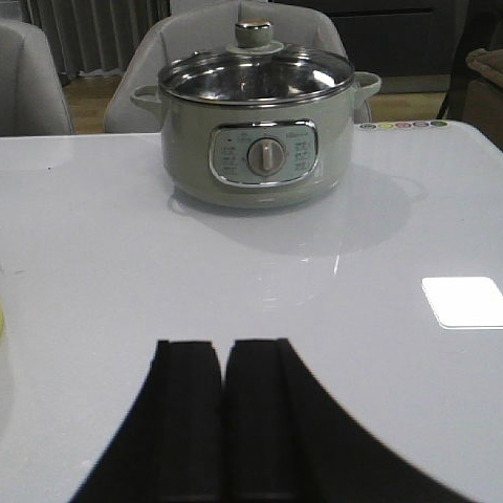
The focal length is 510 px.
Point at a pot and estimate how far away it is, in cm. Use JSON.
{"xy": [255, 114], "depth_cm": 53.5}
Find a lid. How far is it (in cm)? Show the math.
Location: (208, 75)
Opposite edges: (179, 59), (353, 67)
Size in pixels = sqrt((353 - 179)**2 + (67 - 59)**2) = 174 px
Actual size ~ 22.0 cm
Depth = focal length * actual size / size in pixels = 510 * 22.0 / 174 = 64.5 cm
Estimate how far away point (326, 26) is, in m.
0.913
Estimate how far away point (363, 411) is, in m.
0.369
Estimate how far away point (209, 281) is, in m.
0.507
